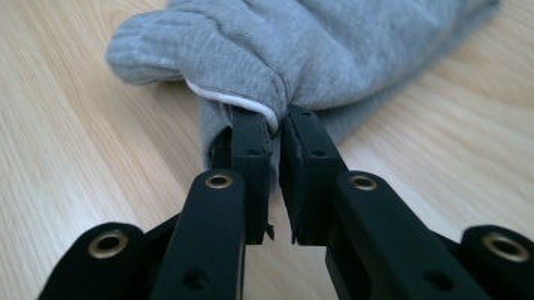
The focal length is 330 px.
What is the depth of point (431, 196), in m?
0.12
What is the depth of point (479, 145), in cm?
13.5
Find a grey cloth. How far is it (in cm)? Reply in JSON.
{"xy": [305, 24], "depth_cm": 13.9}
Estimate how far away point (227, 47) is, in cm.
11.9
